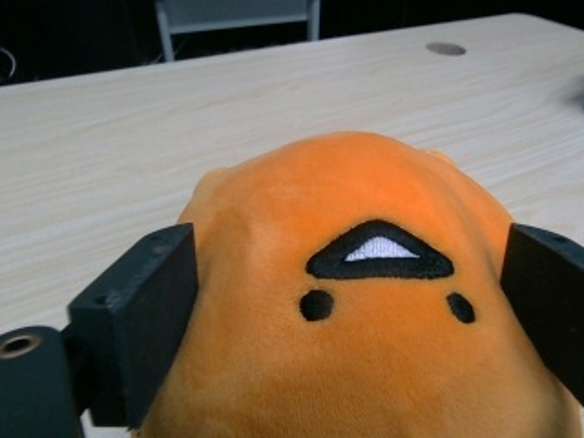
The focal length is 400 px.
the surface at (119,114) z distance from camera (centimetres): 33.8
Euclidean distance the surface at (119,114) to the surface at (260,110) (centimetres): 11.7
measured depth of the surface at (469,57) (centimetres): 45.3
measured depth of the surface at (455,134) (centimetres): 31.7
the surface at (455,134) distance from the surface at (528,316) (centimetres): 26.4
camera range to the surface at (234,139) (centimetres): 30.8
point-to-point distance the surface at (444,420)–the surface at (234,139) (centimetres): 26.9
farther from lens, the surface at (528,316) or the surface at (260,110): surface at (260,110)
